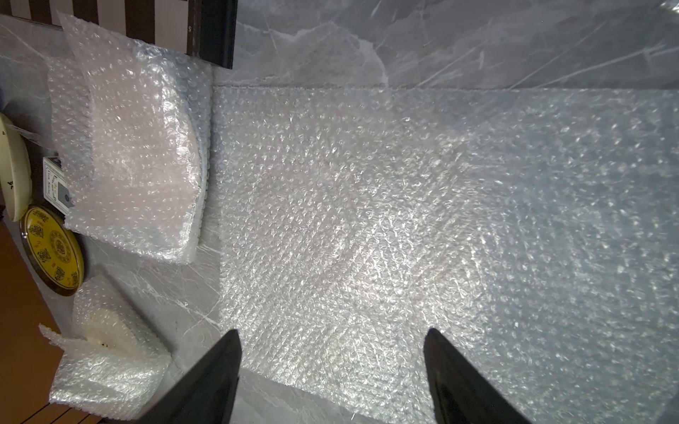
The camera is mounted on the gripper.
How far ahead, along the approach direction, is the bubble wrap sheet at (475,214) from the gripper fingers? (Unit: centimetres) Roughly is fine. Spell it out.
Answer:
Eleven centimetres
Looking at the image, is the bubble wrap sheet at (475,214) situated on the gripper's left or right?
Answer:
Right
